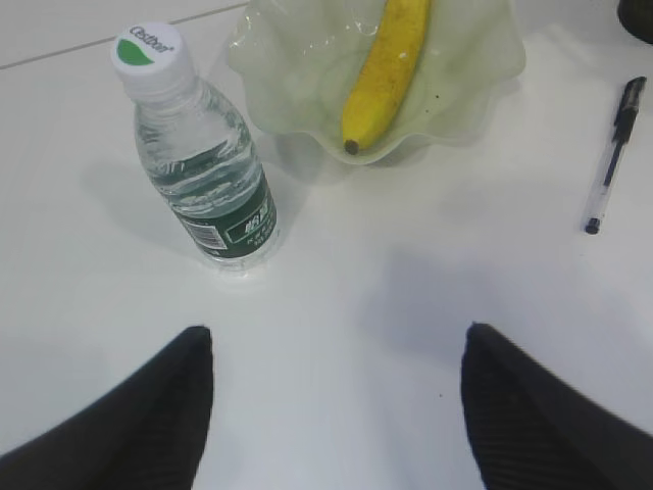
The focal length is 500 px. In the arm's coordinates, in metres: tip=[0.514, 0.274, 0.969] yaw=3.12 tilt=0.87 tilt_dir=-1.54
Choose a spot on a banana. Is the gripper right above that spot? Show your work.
Banana: pixel (378, 96)
Spot straight below the gripper: (350, 445)
Error right in the image ≈ 0.024 m
Error up in the image ≈ 0.232 m
Image right, in the arm's axes = (cos(yaw), sin(yaw)) = (cos(3.12), sin(3.12)) = (-1.000, 0.022)
Image up, in the arm's axes = (-sin(yaw), cos(yaw)) = (-0.022, -1.000)
Move = error right × image right + error up × image up = 0.024 × (-1.000, 0.022) + 0.232 × (-0.022, -1.000) = (-0.029, -0.231) m
New position = tip + move = (0.514, 0.274) + (-0.029, -0.231) = (0.485, 0.043) m
Distance to move = √((-0.029)² + (-0.231)²) = 0.233 m
Lined up (within 0.02 m)? 0.233 ≥ 0.02, so no
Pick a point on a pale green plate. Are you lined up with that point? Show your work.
Pale green plate: pixel (298, 51)
Spot straight below the gripper: (350, 445)
Error right in the image ≈ -0.041 m
Error up in the image ≈ 0.307 m
Image right, in the arm's axes = (cos(yaw), sin(yaw)) = (cos(3.12), sin(3.12)) = (-1.000, 0.022)
Image up, in the arm's axes = (-sin(yaw), cos(yaw)) = (-0.022, -1.000)
Move = error right × image right + error up × image up = -0.041 × (-1.000, 0.022) + 0.307 × (-0.022, -1.000) = (0.034, -0.308) m
New position = tip + move = (0.514, 0.274) + (0.034, -0.308) = (0.548, -0.034) m
Distance to move = √(0.034² + (-0.308)²) = 0.310 m
Lined up (within 0.02 m)? 0.310 ≥ 0.02, so no
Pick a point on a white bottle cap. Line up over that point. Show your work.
White bottle cap: pixel (150, 56)
Spot straight below the gripper: (350, 445)
Error right in the image ≈ -0.076 m
Error up in the image ≈ 0.128 m
Image right, in the arm's axes = (cos(yaw), sin(yaw)) = (cos(3.12), sin(3.12)) = (-1.000, 0.022)
Image up, in the arm's axes = (-sin(yaw), cos(yaw)) = (-0.022, -1.000)
Move = error right × image right + error up × image up = -0.076 × (-1.000, 0.022) + 0.128 × (-0.022, -1.000) = (0.073, -0.130) m
New position = tip + move = (0.514, 0.274) + (0.073, -0.130) = (0.587, 0.144) m
Distance to move = √(0.073² + (-0.130)²) = 0.149 m
Lined up before moving (within 0.02 m)? 0.149 ≥ 0.02, so no
